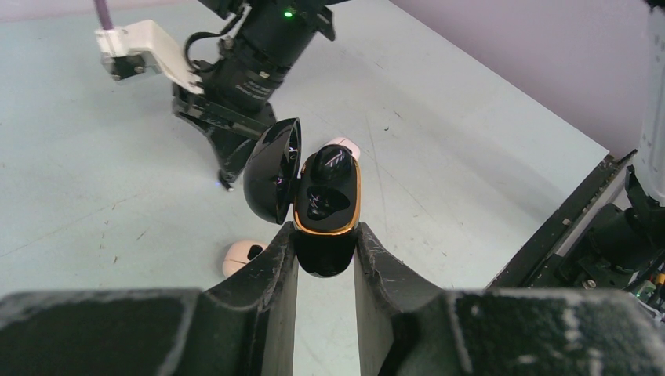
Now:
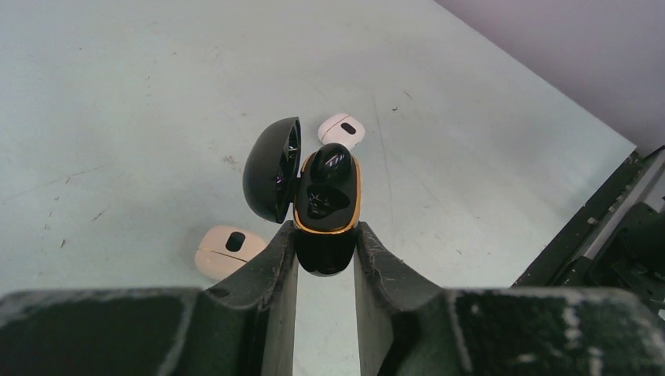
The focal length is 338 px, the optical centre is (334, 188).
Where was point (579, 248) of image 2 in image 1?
[553, 247]
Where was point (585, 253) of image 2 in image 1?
[557, 251]
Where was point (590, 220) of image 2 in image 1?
[565, 221]
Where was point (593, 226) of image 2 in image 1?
[567, 227]
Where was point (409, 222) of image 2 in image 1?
[401, 230]
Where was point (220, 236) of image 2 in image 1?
[242, 249]
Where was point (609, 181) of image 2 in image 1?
[583, 184]
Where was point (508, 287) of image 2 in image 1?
[492, 285]
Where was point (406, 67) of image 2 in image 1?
[396, 89]
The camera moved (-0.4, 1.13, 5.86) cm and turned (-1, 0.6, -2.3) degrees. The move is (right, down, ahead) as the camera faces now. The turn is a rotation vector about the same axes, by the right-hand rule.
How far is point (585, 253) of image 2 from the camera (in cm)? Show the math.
Same point in image 1: (557, 251)
Lens distortion: small
Without the rotation = (557, 251) rotated by (1, -0.6, 2.3) degrees = (549, 253)
Shift in x = 549 - 585 = -36 px
Pixels from centre = 549 - 334 = 215 px
Depth = (focal length × move right - pixels from centre × move ahead) / shift = (338 × (-0.4) - 215 × 5.86) / (-36) = (-135.2 - 1259.9) / (-36) = -1395.1 / (-36) = 38.8 cm
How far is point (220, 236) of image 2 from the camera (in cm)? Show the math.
Same point in image 1: (242, 249)
Lens distortion: small
Without the rotation = (242, 249) rotated by (1, -0.6, 2.3) degrees = (236, 239)
Shift in x = 236 - 220 = 16 px
Pixels from centre = 236 - 334 = -98 px
Depth = (focal length × move right - pixels from centre × move ahead) / shift = (338 × (-0.4) - (-98) × 5.86) / 16 = (-135.2 - (-574.28)) / 16 = 439.08 / 16 = 27.4 cm
